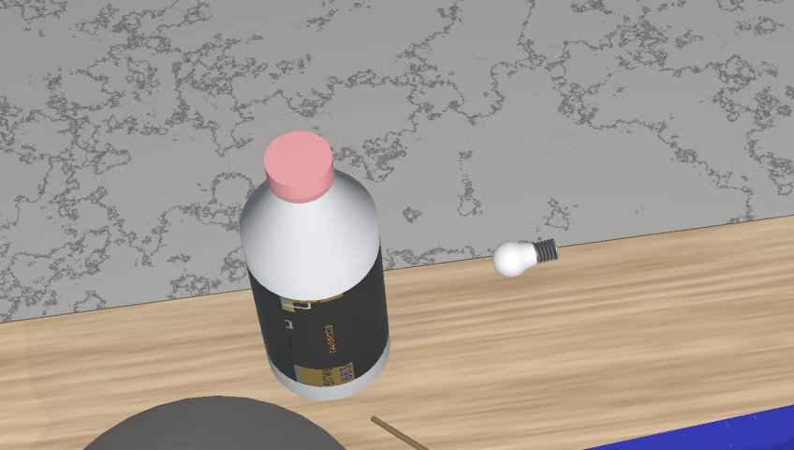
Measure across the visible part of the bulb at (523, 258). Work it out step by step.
Real size ≈ 3.5 cm
Edge pixels: (492, 260), (557, 256)
Size in the image = √((557 - 492)² + (260 - 256)²) = 65 px
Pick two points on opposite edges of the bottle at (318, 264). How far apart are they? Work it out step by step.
Real size ≈ 6.2 cm
Edge pixels: (249, 278), (380, 252)
Size in the image = √((380 - 249)² + (278 - 252)²) = 134 px
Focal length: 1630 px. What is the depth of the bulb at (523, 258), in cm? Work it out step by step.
Depth = focal length · real size / size in the image = 1630 · 3.5 / 65 = 87.8 cm
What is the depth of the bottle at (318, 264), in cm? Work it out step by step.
Depth = focal length · real size / size in the image = 1630 · 6.2 / 134 = 75.4 cm
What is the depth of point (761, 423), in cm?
57.2
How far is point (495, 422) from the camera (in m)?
0.821
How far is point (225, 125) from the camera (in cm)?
177.9
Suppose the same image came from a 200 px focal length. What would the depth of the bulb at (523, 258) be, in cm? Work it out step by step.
Depth = focal length · real size / size in the image = 200 · 3.5 / 65 = 10.8 cm
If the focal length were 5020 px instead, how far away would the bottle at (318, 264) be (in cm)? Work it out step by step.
Depth = focal length · real size / size in the image = 5020 · 6.2 / 134 = 232.3 cm
